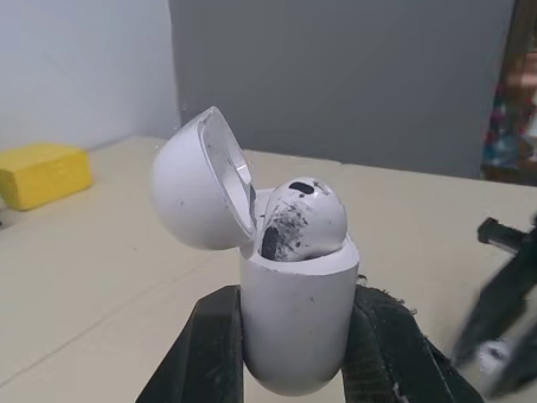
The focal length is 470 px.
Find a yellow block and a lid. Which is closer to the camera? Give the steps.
Yellow block: pixel (32, 176), depth ≈ 52.4 cm
Lid: pixel (203, 193), depth ≈ 6.8 cm
Depths: 6.8 < 52.4
Closer to the camera: lid
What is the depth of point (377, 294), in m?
0.083
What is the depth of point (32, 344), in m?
0.307
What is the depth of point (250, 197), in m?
0.076
